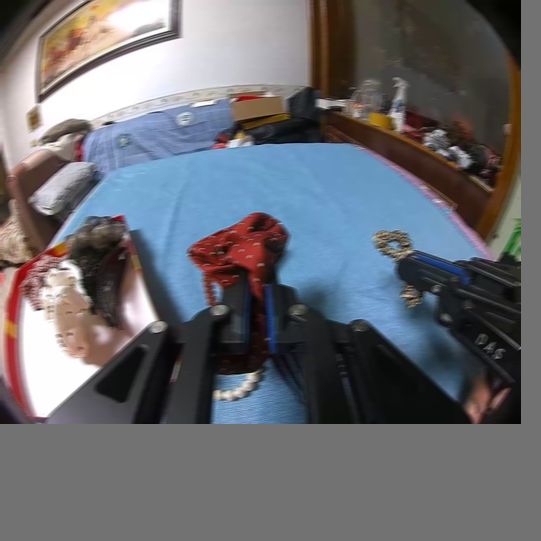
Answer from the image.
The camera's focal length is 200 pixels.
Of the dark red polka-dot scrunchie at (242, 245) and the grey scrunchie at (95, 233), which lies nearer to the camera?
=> The dark red polka-dot scrunchie is closest.
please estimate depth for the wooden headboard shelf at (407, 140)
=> It's roughly 0.507 m from the lens.
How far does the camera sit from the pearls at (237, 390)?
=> The pearls at (237, 390) sits about 0.113 m away.
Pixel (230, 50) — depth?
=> Roughly 1.245 m.
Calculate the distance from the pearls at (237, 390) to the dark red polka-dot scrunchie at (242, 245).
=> I'd say 0.120 m.
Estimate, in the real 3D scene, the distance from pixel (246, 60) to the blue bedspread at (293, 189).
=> Estimated: 1.614 m.
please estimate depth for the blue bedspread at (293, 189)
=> The camera is 0.371 m from the blue bedspread at (293, 189).
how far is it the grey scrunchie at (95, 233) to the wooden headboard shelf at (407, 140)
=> Just about 0.822 m.
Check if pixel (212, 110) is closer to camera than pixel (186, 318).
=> No.
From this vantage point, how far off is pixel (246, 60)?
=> Depth: 1.324 m.
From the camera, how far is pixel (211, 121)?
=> About 1.351 m from the camera.
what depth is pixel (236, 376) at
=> 0.126 m or so.
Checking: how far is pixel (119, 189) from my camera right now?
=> Approximately 0.402 m.
